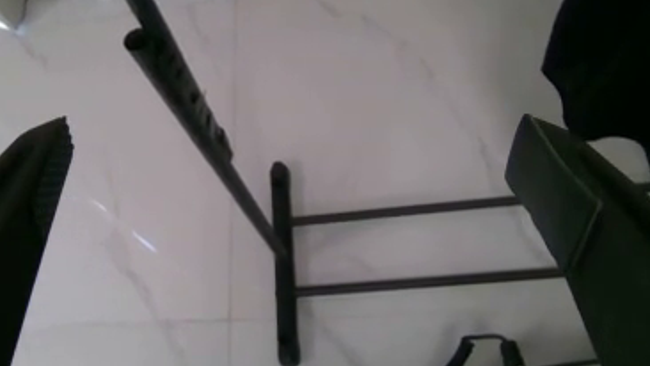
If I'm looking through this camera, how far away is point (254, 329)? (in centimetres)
Estimated at 111.8 cm.

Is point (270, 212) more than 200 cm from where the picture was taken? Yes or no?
no

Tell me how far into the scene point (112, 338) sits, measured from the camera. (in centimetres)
Roughly 113.5 cm.

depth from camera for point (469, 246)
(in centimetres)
114.6 cm or so.

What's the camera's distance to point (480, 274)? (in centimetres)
Roughly 112.3 cm from the viewpoint.

